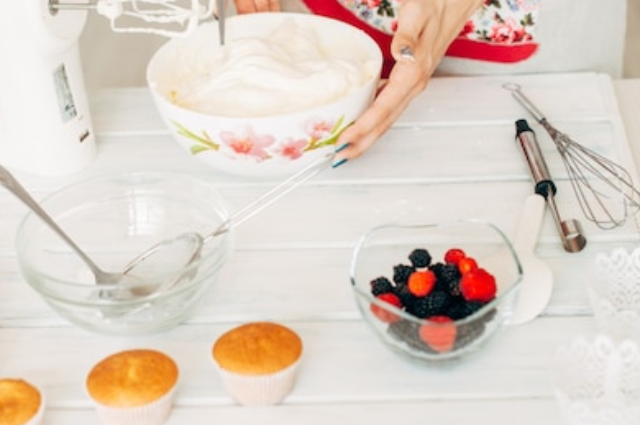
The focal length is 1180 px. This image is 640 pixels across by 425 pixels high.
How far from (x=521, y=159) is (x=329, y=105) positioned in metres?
0.27

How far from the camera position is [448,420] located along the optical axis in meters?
1.12

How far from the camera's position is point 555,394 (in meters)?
1.11

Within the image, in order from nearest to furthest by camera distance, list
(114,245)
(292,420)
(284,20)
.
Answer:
(292,420) < (114,245) < (284,20)

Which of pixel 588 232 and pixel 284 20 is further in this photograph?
pixel 284 20

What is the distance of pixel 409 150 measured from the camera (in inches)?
60.5

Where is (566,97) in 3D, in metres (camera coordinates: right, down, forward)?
(0.34, -0.16, 1.63)

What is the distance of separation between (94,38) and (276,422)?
244 centimetres

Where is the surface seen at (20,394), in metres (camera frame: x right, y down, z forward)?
(-0.28, 0.17, 1.11)

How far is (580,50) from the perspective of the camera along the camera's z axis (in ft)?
5.76

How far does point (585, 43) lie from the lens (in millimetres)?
1751

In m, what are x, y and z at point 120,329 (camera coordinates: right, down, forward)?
(-0.21, 0.12, 1.22)

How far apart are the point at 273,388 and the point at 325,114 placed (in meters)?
0.39

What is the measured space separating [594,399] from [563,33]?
2.50 ft

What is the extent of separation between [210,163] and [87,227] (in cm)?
18

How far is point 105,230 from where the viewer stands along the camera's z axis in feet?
4.50

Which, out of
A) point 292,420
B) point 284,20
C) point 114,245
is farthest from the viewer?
point 284,20

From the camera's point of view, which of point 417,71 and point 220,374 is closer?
point 220,374

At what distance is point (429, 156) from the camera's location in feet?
4.99

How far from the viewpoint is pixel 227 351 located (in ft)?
3.75

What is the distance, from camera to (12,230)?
141 centimetres

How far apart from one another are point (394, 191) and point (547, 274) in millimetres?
253

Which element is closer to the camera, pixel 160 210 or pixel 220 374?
pixel 220 374
